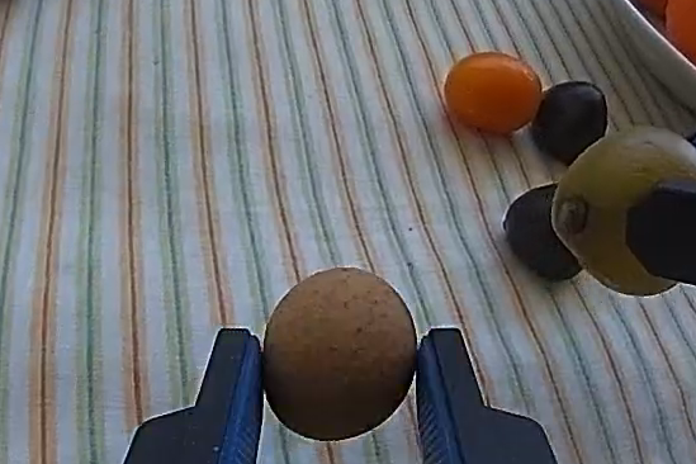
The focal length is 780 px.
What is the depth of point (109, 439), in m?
0.134
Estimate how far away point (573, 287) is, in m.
0.195
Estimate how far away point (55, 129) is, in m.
0.184
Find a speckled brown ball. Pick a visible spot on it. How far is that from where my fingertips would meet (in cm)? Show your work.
Where the fingertips would meet: at (340, 355), depth: about 13.1 cm
Speckled brown ball: at (341, 350), depth: about 11.7 cm
Forward = object depth - fingertip depth = 11.7 - 13.1 = -1.4 cm
Right of the fingertips: about 0.0 cm
Down from the fingertips: about -0.4 cm
Distance = sqrt(forward^2 + right^2 + down^2) = sqrt((-1.4)^2 + 0.0^2 + (-0.4)^2) = 1.5 cm
